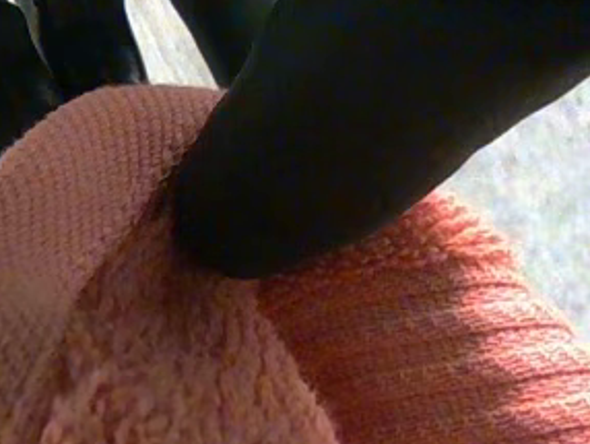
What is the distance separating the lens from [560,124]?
0.836m

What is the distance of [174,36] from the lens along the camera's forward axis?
71.7 centimetres

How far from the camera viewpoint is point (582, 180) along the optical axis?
2.738ft

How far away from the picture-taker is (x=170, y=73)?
71.0 cm
